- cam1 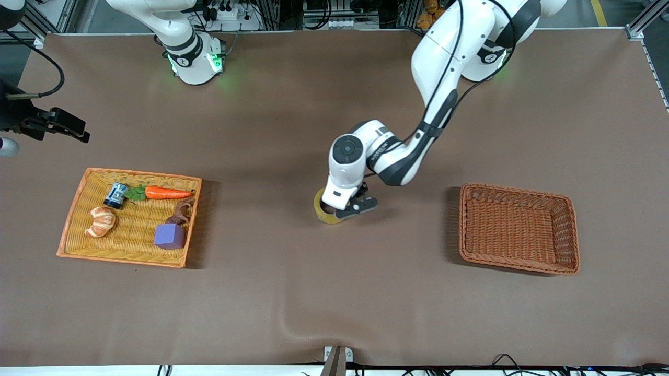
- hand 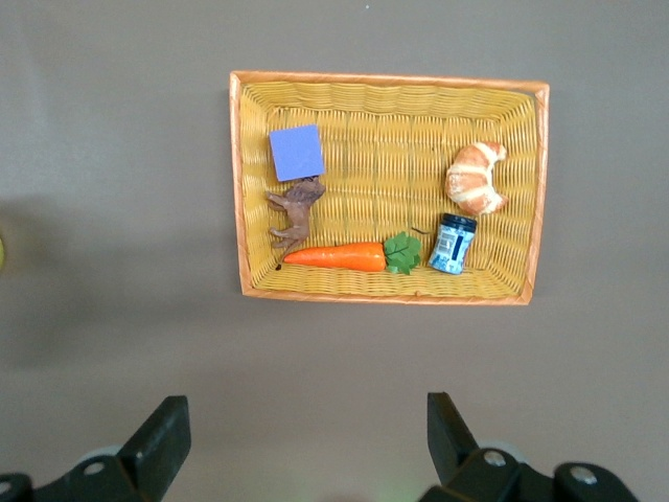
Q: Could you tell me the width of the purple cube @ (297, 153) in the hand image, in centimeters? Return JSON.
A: {"result_cm": 6.2}
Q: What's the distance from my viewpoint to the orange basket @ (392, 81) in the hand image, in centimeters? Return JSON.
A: {"result_cm": 47.8}
